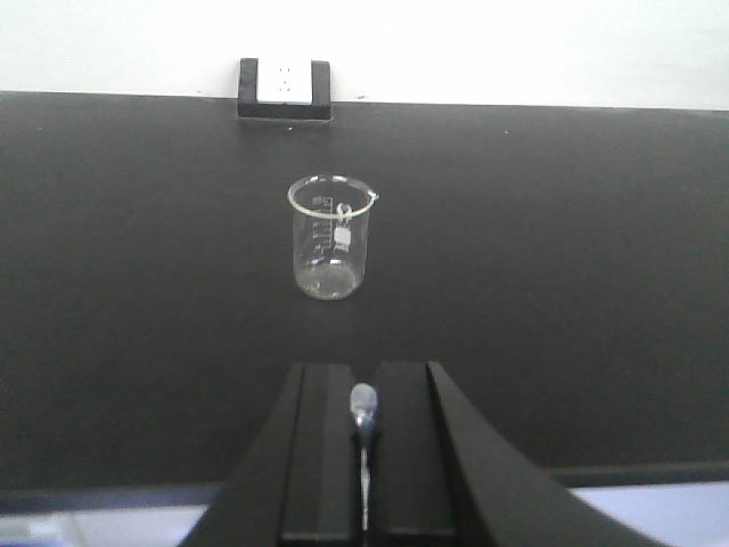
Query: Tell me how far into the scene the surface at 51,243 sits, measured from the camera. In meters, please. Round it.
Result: 0.58
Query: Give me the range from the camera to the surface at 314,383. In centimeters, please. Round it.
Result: 11
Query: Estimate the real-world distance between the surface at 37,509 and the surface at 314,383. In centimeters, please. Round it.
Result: 35
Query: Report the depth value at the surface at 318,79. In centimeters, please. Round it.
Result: 91
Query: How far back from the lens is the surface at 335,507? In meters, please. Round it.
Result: 0.08
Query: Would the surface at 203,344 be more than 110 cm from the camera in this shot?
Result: No.
